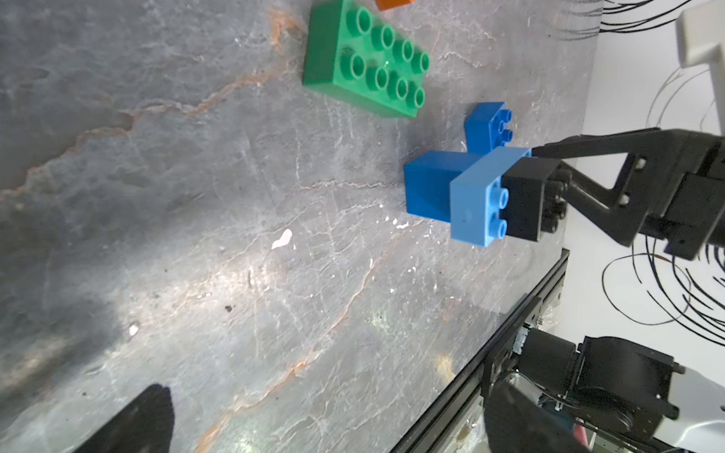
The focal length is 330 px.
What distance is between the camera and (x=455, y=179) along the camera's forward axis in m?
0.181

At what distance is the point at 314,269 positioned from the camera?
0.167m

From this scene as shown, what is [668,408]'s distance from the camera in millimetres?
371

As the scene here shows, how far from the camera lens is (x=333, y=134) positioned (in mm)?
159

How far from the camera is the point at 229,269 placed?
0.426 ft

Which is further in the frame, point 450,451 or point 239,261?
point 450,451

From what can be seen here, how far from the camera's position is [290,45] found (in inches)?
5.13

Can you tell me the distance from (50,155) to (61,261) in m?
0.028

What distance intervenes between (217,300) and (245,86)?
0.257 feet

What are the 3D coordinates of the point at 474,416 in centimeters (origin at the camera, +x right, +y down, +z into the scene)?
(12.5, 20.3, 41.1)

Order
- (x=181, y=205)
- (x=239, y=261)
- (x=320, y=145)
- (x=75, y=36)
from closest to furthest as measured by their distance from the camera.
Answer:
(x=75, y=36)
(x=181, y=205)
(x=239, y=261)
(x=320, y=145)

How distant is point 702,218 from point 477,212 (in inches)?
5.43

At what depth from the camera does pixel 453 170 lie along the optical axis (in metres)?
0.194

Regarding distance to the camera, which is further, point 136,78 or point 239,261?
point 239,261

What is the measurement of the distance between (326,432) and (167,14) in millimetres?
210

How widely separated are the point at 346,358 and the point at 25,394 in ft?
0.485

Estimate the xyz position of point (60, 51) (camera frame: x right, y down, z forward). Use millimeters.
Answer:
(-79, -43, 77)

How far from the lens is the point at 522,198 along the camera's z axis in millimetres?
174

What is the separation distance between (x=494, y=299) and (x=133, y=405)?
392mm

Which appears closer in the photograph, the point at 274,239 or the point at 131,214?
the point at 131,214

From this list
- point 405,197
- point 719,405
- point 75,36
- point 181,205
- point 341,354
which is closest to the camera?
point 75,36

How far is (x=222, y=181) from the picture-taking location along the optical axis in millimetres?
119

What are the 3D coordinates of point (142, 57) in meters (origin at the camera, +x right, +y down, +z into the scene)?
(-0.066, -0.048, 0.091)
